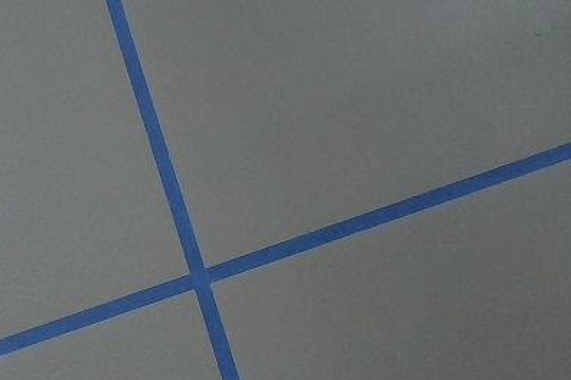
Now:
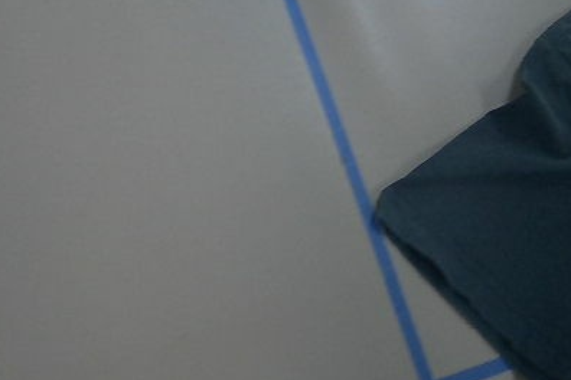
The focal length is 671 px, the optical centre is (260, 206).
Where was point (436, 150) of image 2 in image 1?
out of view
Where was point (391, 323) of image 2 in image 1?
out of view
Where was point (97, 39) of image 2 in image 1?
out of view
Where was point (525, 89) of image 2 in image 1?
out of view
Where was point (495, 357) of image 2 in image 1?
out of view
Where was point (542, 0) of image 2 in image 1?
out of view
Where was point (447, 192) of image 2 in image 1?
out of view
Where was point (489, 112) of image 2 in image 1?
out of view
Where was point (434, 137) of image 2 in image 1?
out of view
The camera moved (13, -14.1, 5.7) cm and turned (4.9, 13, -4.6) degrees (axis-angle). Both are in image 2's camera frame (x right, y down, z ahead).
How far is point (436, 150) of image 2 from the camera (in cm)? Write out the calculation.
Same point in image 1: out of view, so can't triangulate
Estimated depth: about 48.9 cm
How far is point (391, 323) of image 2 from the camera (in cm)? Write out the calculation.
Same point in image 1: out of view, so can't triangulate
Estimated depth: about 44.2 cm
